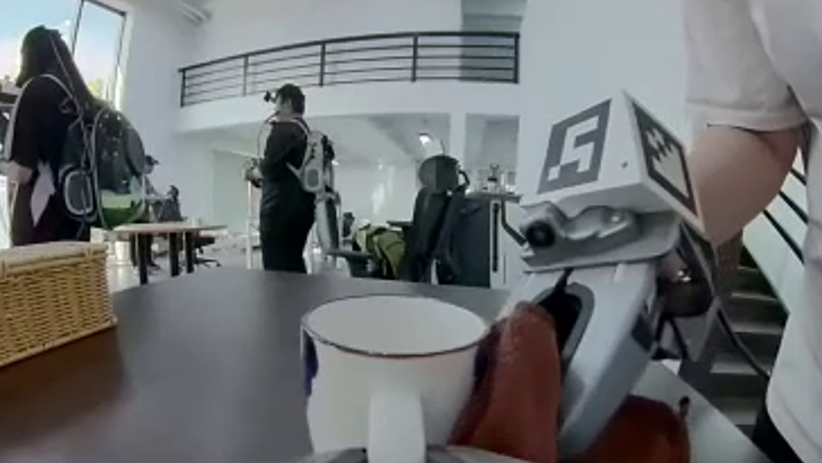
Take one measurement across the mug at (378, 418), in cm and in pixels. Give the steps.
True span ~ 5.4 cm
Edges: (308, 401), (448, 436)
Span in pixels = sqrt((448 - 308)**2 + (436 - 401)**2) = 144 px
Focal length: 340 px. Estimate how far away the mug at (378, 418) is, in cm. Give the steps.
Distance = focal length * true span / span in pixels = 340 * 5.4 / 144 = 12.8 cm
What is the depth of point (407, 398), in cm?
11.3
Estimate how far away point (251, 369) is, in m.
0.290
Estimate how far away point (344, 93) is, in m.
4.663
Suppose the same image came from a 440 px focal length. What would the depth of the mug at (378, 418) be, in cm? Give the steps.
Distance = focal length * true span / span in pixels = 440 * 5.4 / 144 = 16.5 cm
